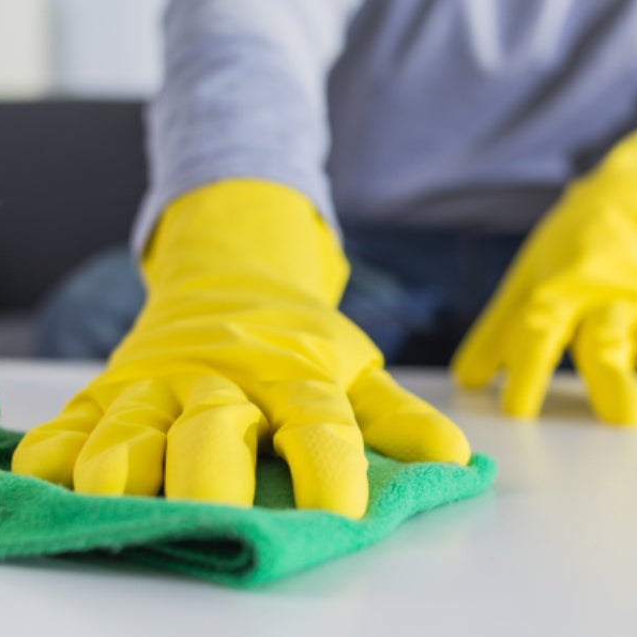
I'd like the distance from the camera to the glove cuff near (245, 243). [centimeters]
Roughly 73 centimeters from the viewpoint.
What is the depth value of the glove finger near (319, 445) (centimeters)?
Close to 51 centimeters.
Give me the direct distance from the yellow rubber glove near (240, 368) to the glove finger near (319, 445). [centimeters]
Estimated: 10 centimeters.
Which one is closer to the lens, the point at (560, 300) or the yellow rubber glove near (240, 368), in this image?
I'd say the yellow rubber glove near (240, 368).
